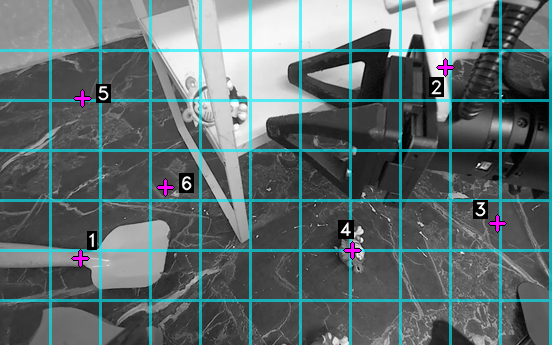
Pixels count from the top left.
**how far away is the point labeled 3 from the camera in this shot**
14.4 inches

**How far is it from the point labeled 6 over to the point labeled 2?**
13.9 inches

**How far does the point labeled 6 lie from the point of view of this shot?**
15.6 inches

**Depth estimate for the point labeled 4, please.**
12.5 inches

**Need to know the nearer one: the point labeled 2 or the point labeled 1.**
The point labeled 2

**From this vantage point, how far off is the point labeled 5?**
19.1 inches

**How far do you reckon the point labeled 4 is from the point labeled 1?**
12.1 inches

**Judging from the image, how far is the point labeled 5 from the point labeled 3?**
25.3 inches

